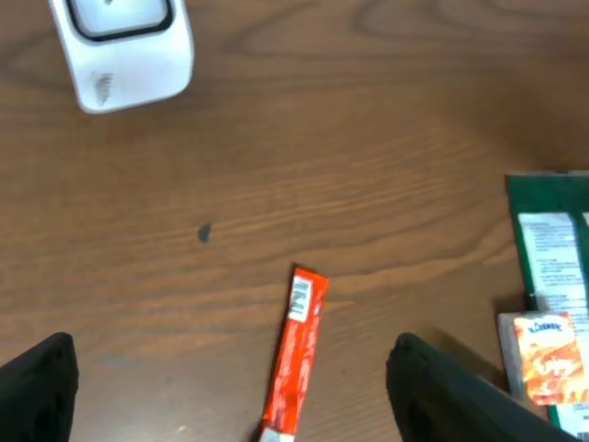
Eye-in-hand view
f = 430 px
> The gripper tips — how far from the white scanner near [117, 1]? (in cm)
27.6 centimeters
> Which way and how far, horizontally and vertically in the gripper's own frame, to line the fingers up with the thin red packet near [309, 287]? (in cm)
6.4 centimeters to the right, then 14.2 centimeters down
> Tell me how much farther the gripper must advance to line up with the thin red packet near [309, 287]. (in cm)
21.3 centimeters
